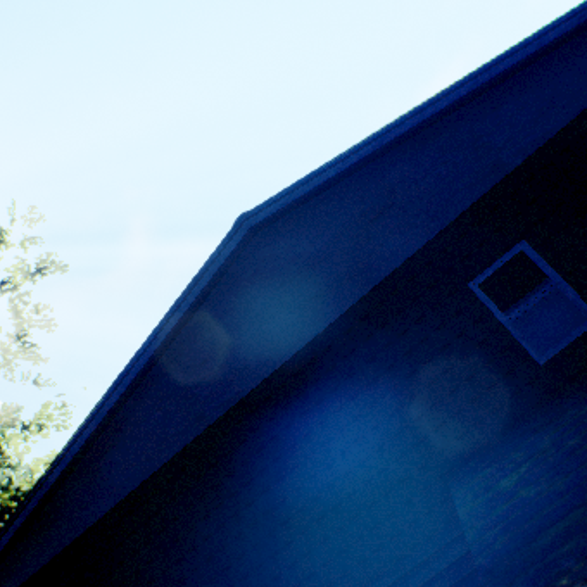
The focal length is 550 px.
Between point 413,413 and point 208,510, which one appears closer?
point 413,413

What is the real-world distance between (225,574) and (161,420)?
2.79 metres

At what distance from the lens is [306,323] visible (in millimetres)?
9047

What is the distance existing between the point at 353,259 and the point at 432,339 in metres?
1.83

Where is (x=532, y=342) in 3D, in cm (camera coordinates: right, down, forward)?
(755, 159, 1717)

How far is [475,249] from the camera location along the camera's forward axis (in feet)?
27.8

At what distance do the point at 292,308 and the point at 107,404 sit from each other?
353 centimetres

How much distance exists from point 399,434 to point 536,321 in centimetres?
1103

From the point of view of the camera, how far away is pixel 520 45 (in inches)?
331

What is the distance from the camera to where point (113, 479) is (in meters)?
9.46

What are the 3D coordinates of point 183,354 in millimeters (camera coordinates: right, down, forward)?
(-1900, 1100, 9611)

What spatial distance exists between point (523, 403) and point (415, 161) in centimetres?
414

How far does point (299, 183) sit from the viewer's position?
354 inches

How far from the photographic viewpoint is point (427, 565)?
24.8 ft

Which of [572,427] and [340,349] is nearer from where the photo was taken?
[572,427]

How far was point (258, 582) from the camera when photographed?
8.23m

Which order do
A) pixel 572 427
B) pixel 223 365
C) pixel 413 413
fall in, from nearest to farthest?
pixel 572 427 → pixel 413 413 → pixel 223 365

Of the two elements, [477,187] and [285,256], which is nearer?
[477,187]

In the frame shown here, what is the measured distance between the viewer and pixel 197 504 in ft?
29.1

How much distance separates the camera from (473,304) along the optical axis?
8.29 m

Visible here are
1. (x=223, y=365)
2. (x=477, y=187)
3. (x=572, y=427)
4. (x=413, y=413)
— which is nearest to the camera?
(x=572, y=427)

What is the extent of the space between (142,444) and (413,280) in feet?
17.6

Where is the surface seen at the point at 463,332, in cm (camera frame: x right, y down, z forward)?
(256, 61, 823)
